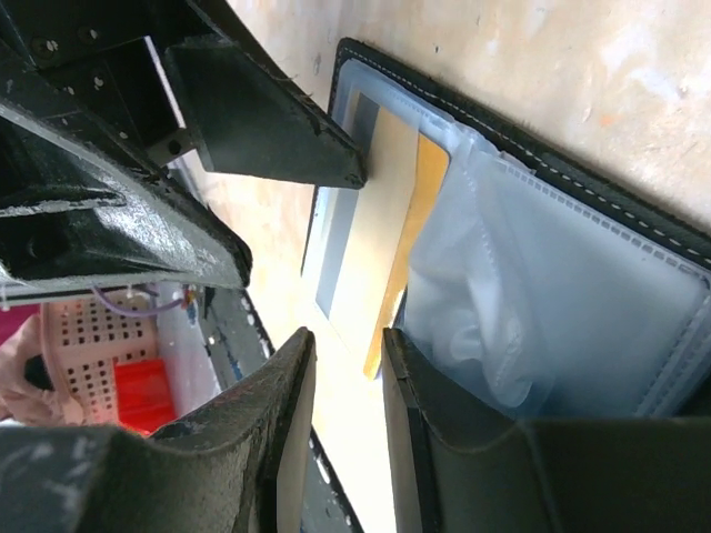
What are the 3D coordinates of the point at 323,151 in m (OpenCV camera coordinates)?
(-0.010, -0.036, 0.151)

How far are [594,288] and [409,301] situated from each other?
0.198 feet

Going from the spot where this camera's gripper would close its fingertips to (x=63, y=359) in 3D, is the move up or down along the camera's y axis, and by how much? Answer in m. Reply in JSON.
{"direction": "down", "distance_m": 0.133}

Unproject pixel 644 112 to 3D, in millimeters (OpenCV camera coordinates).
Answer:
(52, -27, 84)

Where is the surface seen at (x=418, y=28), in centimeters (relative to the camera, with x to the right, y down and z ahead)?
(1.8, -6.9, 13.9)

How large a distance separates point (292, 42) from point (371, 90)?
0.10 metres

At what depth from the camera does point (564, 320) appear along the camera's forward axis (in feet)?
0.31

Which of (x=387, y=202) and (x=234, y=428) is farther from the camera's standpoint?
(x=387, y=202)

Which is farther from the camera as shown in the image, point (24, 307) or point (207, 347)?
point (24, 307)

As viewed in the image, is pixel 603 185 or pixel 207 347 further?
pixel 207 347

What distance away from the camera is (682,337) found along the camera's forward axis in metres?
0.07

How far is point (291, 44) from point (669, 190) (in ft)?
0.62

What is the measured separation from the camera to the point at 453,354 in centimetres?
12.3

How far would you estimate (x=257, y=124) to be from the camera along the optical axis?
0.525 ft

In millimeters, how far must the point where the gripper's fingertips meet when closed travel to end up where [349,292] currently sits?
28

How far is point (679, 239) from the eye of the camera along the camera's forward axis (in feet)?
0.25

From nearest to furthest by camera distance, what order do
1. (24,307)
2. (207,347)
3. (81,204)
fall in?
(81,204) < (207,347) < (24,307)

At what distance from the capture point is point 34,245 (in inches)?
5.53

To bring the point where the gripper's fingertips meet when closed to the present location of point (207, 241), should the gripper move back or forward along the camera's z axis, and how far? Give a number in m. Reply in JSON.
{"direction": "back", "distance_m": 0.037}

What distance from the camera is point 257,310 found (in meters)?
0.32

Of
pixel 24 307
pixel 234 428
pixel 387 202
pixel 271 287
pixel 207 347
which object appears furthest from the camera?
pixel 24 307

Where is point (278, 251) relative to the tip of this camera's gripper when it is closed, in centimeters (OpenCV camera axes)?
(-4.2, -3.0, 12.2)

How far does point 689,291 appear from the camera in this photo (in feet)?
0.24

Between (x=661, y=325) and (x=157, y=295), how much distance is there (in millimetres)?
735

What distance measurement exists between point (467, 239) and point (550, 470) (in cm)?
8.6

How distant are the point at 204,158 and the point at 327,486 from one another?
165 millimetres

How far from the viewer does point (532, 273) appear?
0.10m
